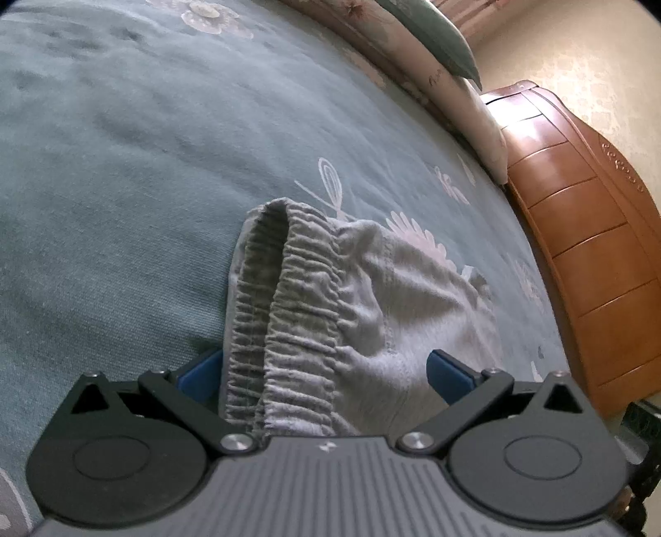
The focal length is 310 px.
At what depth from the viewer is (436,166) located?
0.561m

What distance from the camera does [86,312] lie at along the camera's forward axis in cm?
10.5

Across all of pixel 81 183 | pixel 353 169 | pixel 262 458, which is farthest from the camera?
pixel 353 169

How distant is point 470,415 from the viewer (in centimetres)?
6.8

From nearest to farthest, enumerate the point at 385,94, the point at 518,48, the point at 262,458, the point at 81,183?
the point at 262,458, the point at 81,183, the point at 385,94, the point at 518,48

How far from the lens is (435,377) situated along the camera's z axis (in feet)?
0.412

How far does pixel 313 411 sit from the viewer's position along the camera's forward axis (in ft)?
0.391

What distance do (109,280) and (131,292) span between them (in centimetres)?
1.3

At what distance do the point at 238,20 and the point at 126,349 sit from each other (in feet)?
1.573

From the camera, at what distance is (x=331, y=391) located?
12.9 cm

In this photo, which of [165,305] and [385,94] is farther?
[385,94]

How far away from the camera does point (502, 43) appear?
1.502 meters

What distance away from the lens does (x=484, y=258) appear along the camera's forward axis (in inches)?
19.59

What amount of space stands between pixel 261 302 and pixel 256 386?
36mm

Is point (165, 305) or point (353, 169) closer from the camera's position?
point (165, 305)

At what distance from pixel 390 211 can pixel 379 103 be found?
0.336m

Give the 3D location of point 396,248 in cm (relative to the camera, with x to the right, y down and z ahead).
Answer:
(4.6, -2.1, 20.2)

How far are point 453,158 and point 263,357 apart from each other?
30.68 inches

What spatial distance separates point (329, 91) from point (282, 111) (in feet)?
0.530

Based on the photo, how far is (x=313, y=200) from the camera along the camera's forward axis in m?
0.237

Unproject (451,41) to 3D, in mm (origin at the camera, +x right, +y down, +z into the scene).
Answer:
(391, -754, 704)

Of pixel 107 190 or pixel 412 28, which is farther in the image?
pixel 412 28

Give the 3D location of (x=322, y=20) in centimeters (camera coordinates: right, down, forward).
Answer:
(-1.6, -69.0, 60.9)
